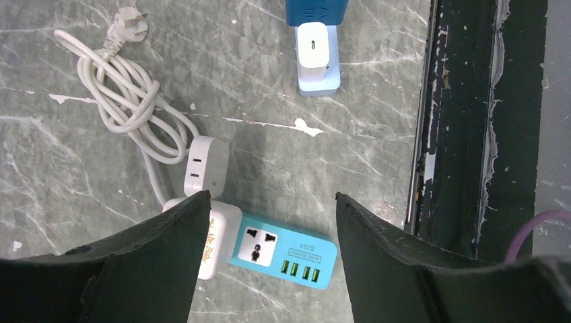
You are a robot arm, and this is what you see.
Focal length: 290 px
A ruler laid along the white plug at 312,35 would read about five centimetres.
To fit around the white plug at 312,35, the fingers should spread three centimetres.
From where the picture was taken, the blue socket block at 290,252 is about twenty-nine centimetres away.
